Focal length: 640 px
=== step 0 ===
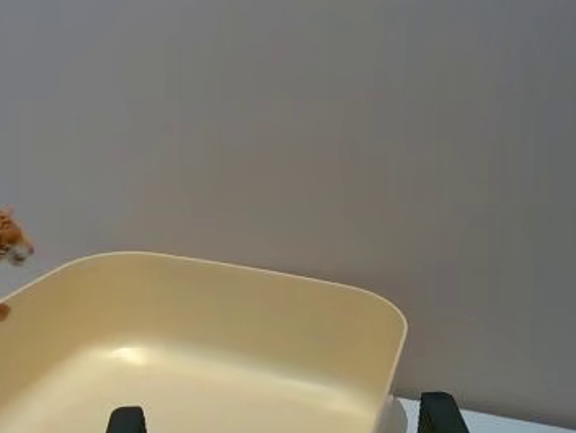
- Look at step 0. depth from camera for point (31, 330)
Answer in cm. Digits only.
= 41.4
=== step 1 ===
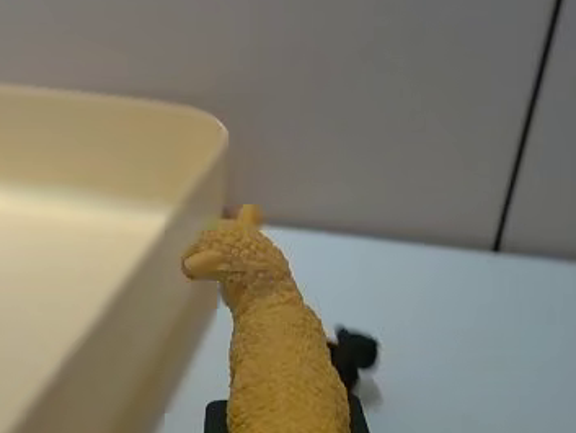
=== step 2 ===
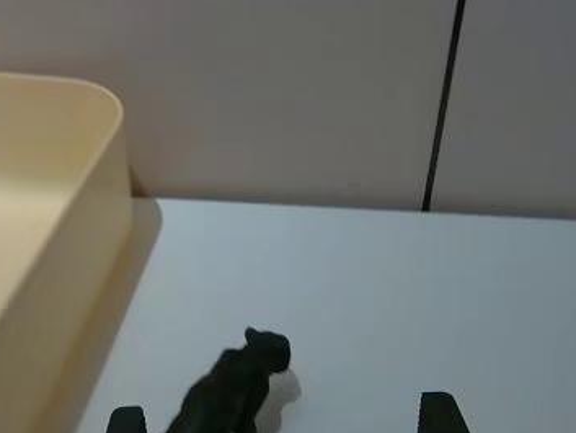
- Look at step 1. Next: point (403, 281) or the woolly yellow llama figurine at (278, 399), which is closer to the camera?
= woolly yellow llama figurine at (278, 399)
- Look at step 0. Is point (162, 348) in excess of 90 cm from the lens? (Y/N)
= N
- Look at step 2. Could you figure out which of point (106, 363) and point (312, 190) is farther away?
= point (312, 190)
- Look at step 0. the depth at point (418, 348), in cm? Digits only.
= 43.3
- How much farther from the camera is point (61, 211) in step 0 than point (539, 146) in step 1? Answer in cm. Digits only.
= 9.8
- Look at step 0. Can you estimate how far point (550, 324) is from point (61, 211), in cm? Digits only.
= 35.1
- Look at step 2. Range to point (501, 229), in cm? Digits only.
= 38.7
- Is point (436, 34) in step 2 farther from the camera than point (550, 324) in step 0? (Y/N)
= N
